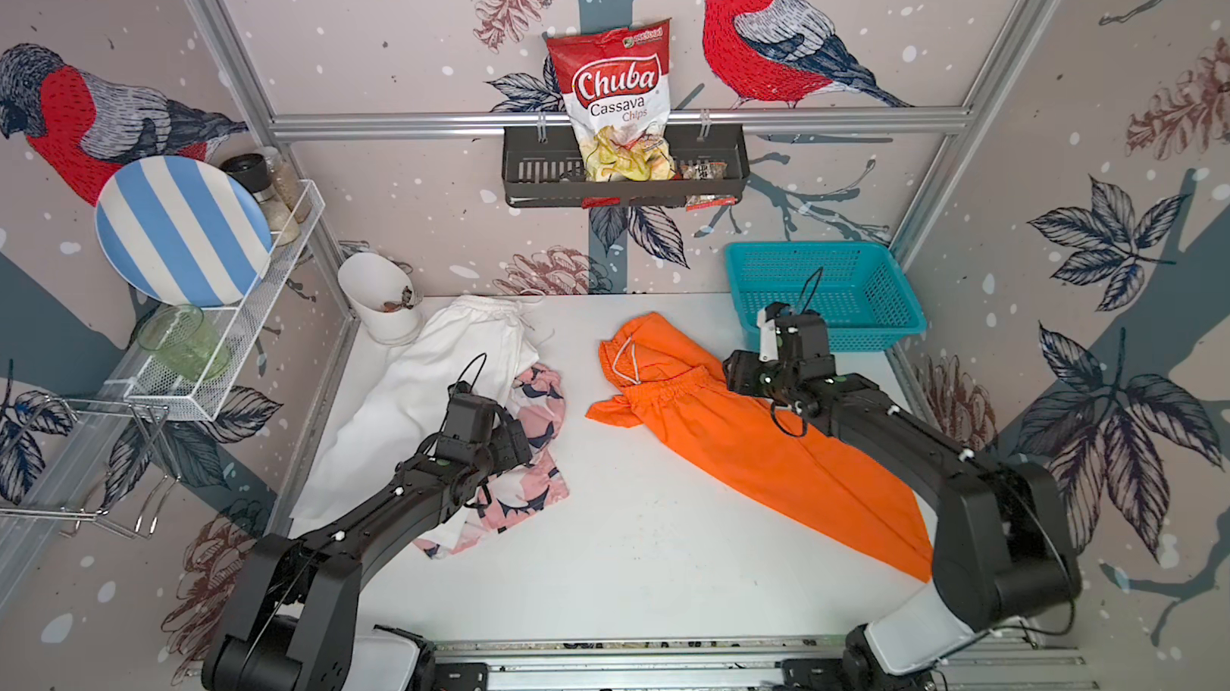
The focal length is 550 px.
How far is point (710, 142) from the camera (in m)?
0.944
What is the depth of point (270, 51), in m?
0.888
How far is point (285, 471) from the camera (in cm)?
101.9
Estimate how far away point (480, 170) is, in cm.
103.0
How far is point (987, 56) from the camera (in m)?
0.882
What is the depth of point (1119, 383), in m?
0.710
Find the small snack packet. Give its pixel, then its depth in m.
(693, 170), 0.924 m
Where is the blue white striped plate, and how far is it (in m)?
(182, 230), 0.737 m
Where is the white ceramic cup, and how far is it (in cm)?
(376, 287), 111.6 cm
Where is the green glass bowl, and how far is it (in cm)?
(179, 336), 70.4 cm
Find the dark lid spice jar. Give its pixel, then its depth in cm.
(255, 170), 80.4 cm
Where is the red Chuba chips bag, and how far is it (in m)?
(614, 83), 0.810 m
